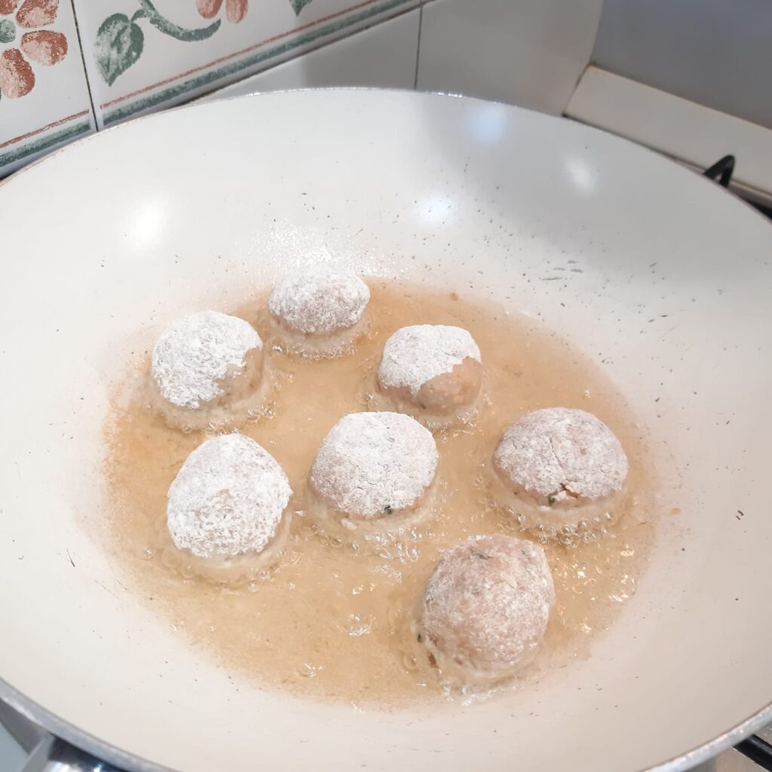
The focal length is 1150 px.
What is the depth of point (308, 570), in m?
0.349
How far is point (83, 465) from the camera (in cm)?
35.6
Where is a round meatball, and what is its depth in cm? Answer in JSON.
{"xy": [485, 608], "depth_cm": 32.0}
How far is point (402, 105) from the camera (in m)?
0.433
